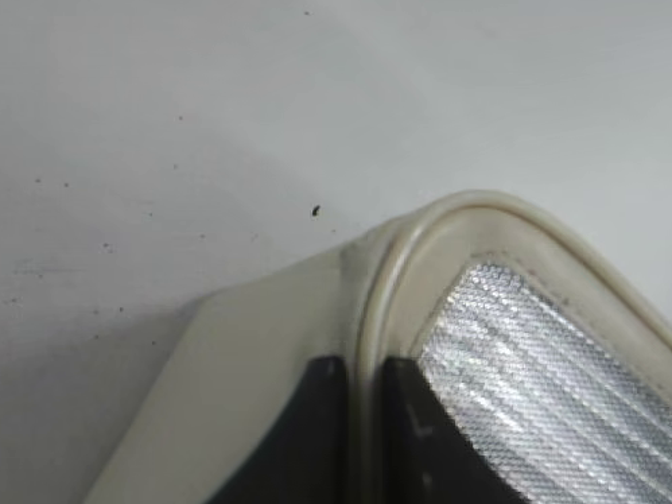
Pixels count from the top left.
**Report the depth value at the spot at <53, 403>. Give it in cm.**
22.1 centimetres.

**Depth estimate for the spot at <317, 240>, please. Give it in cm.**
26.4 centimetres.

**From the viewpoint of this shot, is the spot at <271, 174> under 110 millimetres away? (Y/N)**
N.

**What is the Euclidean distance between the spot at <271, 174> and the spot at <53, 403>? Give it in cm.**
11.2 centimetres.

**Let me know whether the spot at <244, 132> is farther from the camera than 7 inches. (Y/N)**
Y.

